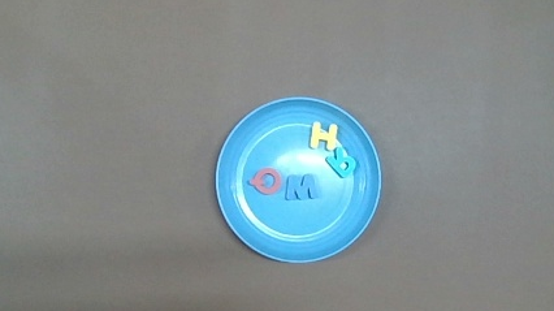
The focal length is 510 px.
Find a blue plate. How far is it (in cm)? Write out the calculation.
Pixel: (299, 176)
Edge pixels: (216, 180), (380, 180)
Apparent size = 380 − 216 = 164 px
Real size ≈ 19.8 cm
Depth = focal length × real size / apparent size = 510 × 19.8 / 164 = 61.6 cm
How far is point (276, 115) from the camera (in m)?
0.61
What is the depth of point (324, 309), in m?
0.63
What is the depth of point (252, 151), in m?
0.62
